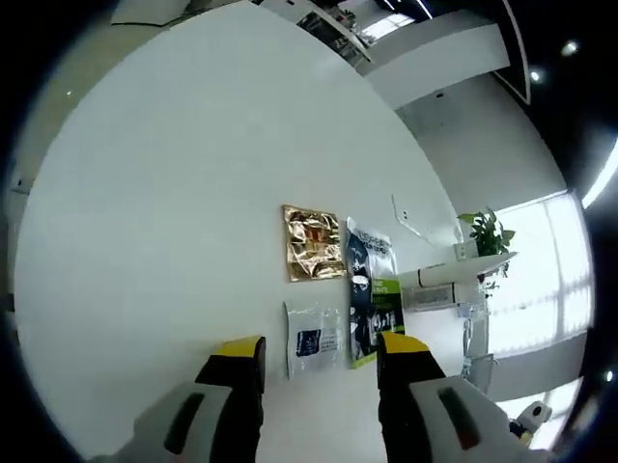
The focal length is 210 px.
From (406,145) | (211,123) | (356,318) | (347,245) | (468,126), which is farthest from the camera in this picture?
(468,126)

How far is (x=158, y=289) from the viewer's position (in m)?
0.088

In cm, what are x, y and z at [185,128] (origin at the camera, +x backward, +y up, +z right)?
(-11.3, 8.9, -10.1)

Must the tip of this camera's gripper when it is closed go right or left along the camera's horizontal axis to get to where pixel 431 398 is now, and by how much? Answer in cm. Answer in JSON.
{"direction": "right", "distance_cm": 4.0}

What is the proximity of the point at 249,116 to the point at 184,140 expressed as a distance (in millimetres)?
74

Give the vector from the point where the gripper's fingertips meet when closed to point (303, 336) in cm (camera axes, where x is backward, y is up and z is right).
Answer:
(-2.7, -2.2, -0.9)

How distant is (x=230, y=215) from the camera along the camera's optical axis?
132 mm

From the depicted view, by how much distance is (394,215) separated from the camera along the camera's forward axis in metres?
0.341

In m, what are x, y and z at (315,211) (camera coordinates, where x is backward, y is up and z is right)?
(-0.191, 0.031, -0.002)

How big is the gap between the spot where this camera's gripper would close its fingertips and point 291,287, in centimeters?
4.0

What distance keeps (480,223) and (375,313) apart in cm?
101.9

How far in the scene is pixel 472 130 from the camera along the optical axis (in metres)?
1.805

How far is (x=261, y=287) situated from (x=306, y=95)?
27.4 centimetres

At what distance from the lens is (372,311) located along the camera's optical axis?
0.688ft

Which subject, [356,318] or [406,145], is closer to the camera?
[356,318]

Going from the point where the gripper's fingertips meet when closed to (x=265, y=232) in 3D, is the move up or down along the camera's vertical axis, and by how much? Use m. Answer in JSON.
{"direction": "up", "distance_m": 0.059}

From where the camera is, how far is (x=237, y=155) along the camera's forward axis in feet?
0.475

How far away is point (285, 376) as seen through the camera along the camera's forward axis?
0.426 feet

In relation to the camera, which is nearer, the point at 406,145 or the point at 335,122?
the point at 335,122

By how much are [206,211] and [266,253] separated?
0.053 meters

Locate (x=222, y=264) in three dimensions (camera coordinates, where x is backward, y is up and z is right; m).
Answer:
(-0.121, -0.013, -0.061)

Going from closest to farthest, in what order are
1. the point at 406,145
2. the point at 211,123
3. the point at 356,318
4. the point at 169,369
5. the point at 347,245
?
the point at 169,369 < the point at 211,123 < the point at 356,318 < the point at 347,245 < the point at 406,145

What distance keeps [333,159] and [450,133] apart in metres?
2.915

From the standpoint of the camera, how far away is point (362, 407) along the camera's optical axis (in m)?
0.178

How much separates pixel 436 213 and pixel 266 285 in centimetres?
75.6

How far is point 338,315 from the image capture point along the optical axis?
0.185m

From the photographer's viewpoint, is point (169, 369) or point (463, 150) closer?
point (169, 369)
